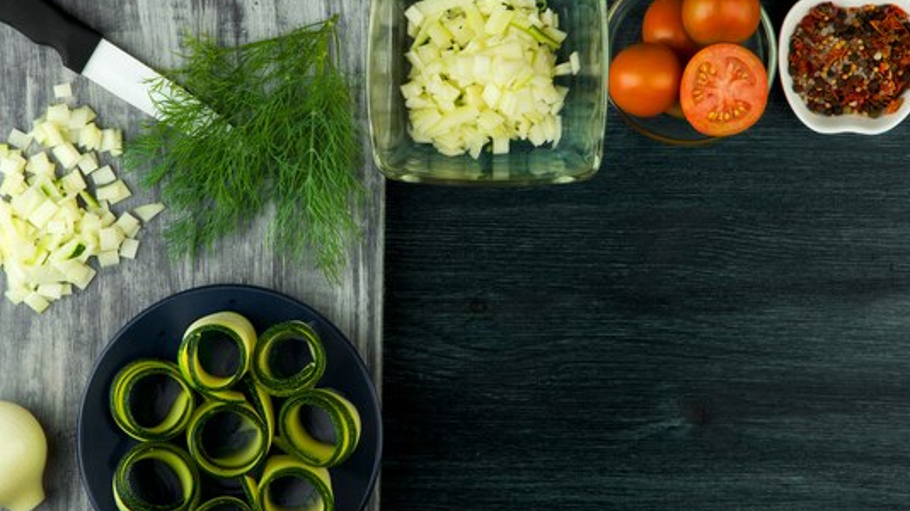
estimated 3D distance, the white ceramic bowl @ (858, 0) to the fresh dill sprig @ (258, 145) = 395 millimeters
dist the dark blue bowl @ (166, 343) to the knife @ (43, 24) = 213 millimeters
lens-to-knife distance = 931 millimeters
the dark blue bowl @ (166, 343) depth estimate = 926 millimeters
